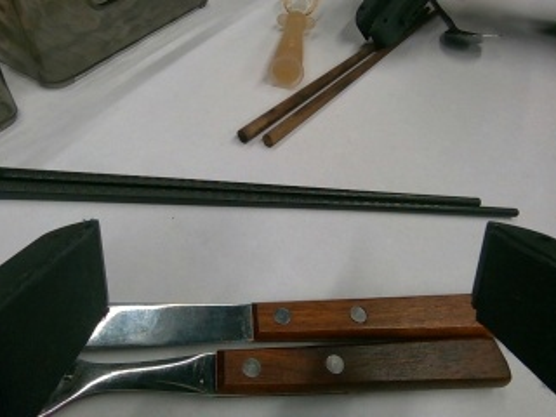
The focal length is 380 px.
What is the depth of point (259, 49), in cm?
25.4
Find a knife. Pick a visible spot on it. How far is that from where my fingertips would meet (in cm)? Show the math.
Where the fingertips would meet: at (287, 233), depth ~ 11.4 cm
Knife: at (428, 317), depth ~ 13.3 cm
Ahead = object depth - fingertip depth = 13.3 - 11.4 = 1.9 cm
Right of the fingertips ~ 5.2 cm
Down from the fingertips ~ 3.1 cm
Total distance = sqrt(ahead**2 + right**2 + down**2) = sqrt(1.9**2 + 5.2**2 + 3.1**2) = 6.3 cm
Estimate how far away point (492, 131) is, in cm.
22.9
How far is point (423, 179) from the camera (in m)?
0.19
